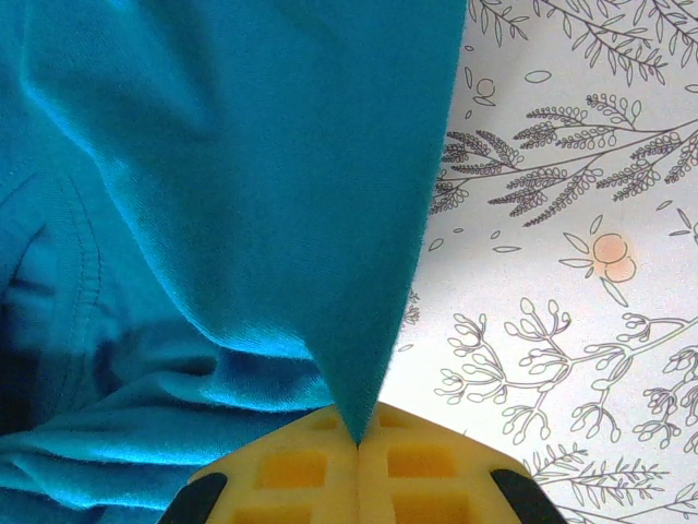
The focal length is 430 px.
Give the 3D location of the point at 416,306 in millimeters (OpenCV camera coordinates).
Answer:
(23, 16, 152)

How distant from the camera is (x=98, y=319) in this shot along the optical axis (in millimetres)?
163

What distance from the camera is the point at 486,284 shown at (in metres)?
0.148

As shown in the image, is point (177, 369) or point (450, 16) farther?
point (177, 369)

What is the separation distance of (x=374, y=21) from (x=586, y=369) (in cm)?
13.7

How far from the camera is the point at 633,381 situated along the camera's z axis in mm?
146

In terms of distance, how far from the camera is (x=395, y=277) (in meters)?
0.125

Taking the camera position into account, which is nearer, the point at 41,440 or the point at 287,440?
the point at 287,440

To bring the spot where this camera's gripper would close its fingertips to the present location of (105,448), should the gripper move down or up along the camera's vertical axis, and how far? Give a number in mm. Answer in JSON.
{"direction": "down", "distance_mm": 28}

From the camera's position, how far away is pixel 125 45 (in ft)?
0.444

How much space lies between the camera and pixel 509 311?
148mm

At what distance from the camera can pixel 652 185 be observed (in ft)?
0.448

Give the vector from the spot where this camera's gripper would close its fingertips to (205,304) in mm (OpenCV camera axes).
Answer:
(-45, -23, 35)

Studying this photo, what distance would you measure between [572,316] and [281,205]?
0.105m

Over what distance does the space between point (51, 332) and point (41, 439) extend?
0.039 metres

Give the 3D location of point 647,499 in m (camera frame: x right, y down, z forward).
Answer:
(0.105, 0.085, 0.151)

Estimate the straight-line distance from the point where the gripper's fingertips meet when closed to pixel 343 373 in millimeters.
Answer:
14

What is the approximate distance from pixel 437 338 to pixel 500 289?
0.028m

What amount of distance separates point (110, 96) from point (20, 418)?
131 mm

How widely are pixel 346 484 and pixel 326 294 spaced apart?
0.072 metres

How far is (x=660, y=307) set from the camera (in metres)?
0.141

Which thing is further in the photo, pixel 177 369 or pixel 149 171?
pixel 177 369

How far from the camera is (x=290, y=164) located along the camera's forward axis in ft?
0.454

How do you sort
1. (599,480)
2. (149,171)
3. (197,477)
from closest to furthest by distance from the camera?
1. (197,477)
2. (149,171)
3. (599,480)

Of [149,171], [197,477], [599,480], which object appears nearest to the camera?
[197,477]

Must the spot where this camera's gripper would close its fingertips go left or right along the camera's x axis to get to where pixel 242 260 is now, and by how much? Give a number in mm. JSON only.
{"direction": "left", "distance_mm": 35}

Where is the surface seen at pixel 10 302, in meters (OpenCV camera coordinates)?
(-0.133, 0.016, 0.164)
